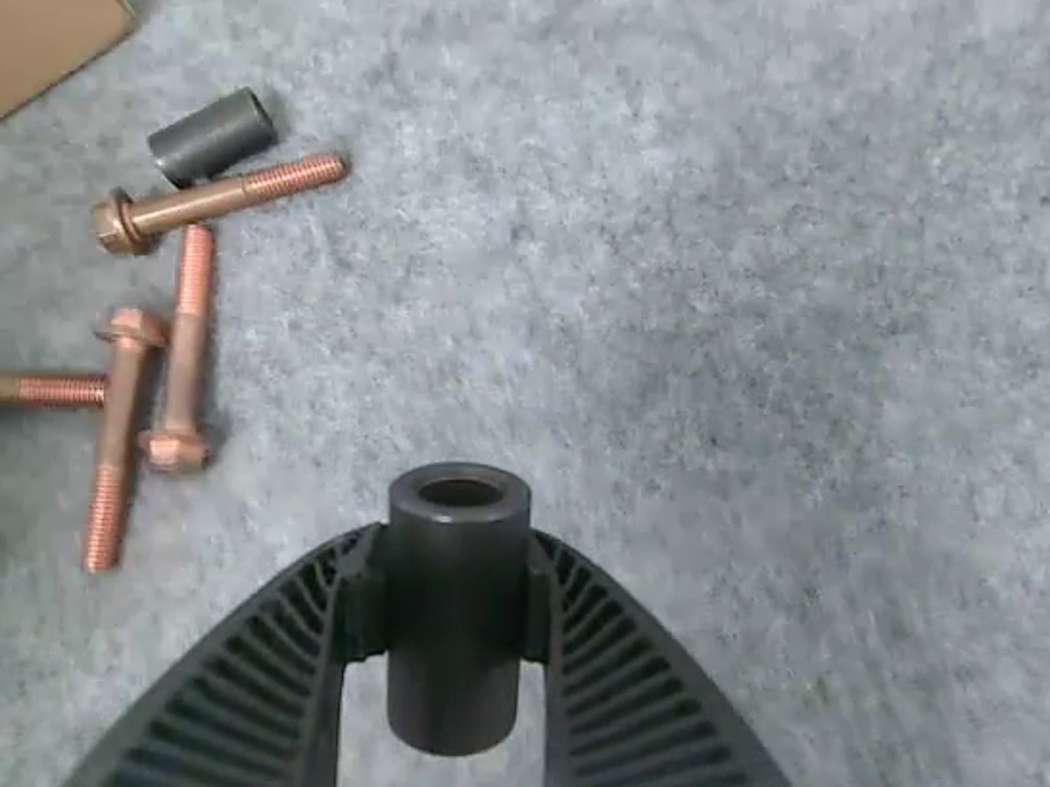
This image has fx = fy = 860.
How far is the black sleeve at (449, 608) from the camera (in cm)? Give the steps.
True size: about 1.9 cm
Edge pixels: (386, 608), (526, 610)
Size in the image = sqrt((526 - 386)^2 + (610 - 608)^2) = 140 px
Distance = focal length * true size / size in the image = 860 * 1.9 / 140 = 11.7 cm
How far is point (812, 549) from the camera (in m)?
0.227
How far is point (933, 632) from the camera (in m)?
0.218
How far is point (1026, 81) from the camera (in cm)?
24.8
